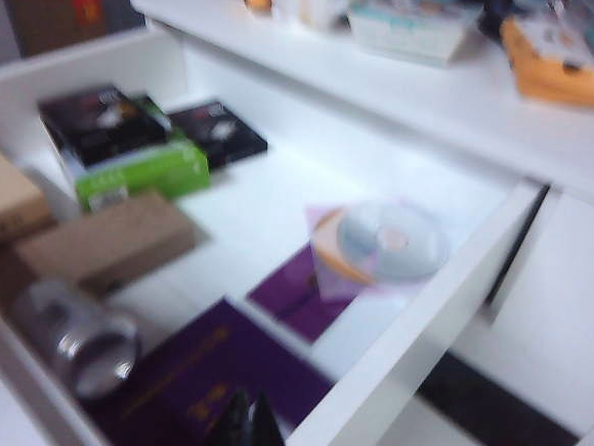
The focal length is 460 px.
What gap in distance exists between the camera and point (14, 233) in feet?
1.454

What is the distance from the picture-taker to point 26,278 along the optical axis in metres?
0.408

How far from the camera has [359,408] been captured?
0.262 meters

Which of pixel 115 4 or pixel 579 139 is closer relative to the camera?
pixel 579 139

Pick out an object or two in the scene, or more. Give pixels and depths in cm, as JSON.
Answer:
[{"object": "purple booklet", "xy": [213, 369], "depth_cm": 35.9}, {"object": "brown cardboard box", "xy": [102, 243], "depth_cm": 44.3}, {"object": "disc", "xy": [387, 239], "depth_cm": 50.6}, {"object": "green-edged box", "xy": [126, 160], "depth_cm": 51.8}]

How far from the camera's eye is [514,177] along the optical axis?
1.430 ft

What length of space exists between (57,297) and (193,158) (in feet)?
0.768

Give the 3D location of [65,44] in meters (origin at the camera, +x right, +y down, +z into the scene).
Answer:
(-0.904, -0.695, 1.803)

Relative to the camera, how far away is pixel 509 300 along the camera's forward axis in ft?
1.537

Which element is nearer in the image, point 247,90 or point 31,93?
point 31,93

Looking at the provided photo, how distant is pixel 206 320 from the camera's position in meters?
0.397

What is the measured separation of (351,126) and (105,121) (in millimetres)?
286

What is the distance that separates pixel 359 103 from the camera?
46.8cm

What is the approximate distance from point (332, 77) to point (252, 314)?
0.821 ft

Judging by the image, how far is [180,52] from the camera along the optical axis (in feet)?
2.214

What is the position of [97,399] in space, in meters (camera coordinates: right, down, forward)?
(-0.140, 0.124, 0.329)

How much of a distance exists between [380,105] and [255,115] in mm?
244
